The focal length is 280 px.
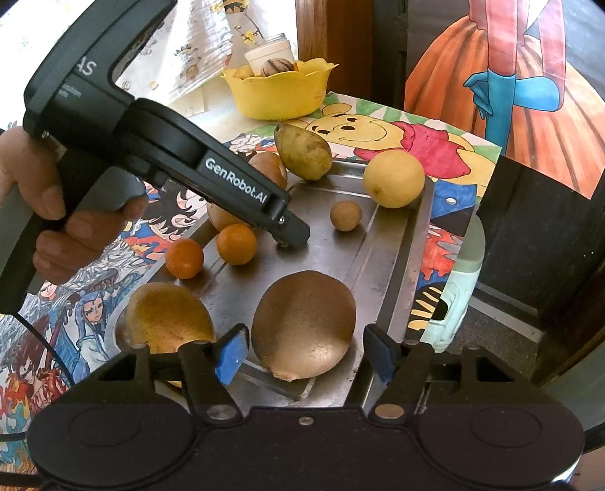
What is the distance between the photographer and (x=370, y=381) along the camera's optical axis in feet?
0.467

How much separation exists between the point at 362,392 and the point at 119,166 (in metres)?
0.173

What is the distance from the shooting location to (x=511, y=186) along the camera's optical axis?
60.9 centimetres

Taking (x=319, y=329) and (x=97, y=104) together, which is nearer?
(x=97, y=104)

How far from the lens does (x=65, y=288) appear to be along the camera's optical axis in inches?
8.59

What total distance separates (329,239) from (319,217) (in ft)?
0.108

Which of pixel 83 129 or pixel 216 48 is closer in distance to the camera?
pixel 83 129

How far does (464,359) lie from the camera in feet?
0.237

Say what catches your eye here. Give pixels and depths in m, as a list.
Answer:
- large brown fruit (303,322): 0.121 m
- rough yellow fruit (164,314): 0.139 m

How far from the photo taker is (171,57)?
1.239 ft

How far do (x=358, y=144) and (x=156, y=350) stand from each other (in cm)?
37.0

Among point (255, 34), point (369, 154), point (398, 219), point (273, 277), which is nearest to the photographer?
point (273, 277)

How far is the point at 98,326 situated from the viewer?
0.184 meters

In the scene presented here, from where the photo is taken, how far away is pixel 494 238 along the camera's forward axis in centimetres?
73.1

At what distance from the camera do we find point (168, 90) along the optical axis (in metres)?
0.407

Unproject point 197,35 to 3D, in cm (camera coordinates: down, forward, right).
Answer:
(-38.1, 38.5, -18.9)

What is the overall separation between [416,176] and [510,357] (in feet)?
2.898

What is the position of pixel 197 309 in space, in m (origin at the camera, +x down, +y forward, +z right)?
(0.037, 0.155, -0.062)
